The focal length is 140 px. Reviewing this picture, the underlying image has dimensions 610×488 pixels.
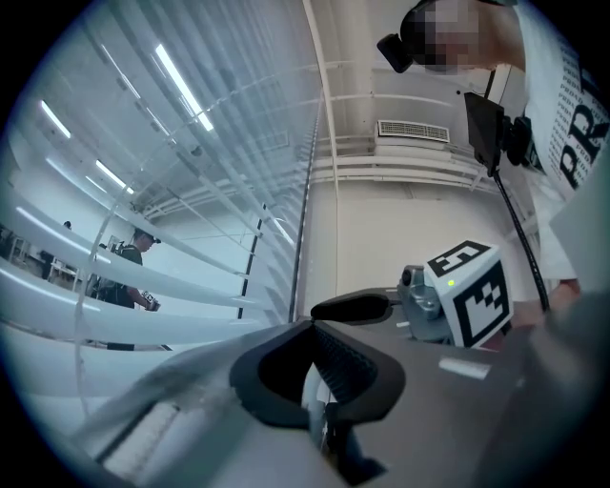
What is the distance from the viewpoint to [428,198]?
1.628m

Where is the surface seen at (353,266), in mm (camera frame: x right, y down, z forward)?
(448, 206, 1368)

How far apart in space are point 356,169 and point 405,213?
831mm

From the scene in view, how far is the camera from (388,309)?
0.419 ft

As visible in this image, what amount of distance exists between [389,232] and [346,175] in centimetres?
77.8

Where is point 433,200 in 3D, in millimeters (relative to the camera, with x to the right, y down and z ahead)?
(1783, -640, 1610)

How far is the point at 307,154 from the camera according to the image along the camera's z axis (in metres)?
0.248

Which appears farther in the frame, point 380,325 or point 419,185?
point 419,185

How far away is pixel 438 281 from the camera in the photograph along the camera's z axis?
95mm

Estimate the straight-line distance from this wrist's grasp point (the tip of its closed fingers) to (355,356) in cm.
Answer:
5.3

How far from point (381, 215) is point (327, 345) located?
1.764 m

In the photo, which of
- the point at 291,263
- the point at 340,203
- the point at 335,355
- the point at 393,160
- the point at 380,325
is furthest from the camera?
the point at 340,203

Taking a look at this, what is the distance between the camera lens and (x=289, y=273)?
0.165m

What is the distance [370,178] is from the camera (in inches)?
55.18

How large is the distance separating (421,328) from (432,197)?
2422 mm

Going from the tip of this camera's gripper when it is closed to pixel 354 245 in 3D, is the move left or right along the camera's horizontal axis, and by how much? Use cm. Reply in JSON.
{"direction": "right", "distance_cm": 47.5}

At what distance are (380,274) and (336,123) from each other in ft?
5.985

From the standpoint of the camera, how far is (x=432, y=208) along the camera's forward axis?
156.3cm

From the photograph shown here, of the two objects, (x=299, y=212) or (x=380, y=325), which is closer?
(x=380, y=325)

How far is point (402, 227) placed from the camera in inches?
58.51

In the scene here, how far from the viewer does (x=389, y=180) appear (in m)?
1.405

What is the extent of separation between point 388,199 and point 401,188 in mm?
358

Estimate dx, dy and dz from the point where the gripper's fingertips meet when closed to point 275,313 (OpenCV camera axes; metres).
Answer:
(-0.043, 0.021, 0.037)

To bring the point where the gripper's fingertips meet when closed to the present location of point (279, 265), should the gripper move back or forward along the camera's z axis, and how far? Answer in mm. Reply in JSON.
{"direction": "forward", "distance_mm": 57}

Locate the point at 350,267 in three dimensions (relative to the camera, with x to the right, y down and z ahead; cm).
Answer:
(41.9, 21.4, 136.8)

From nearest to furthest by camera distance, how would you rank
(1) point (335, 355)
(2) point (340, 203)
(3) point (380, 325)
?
(1) point (335, 355), (3) point (380, 325), (2) point (340, 203)
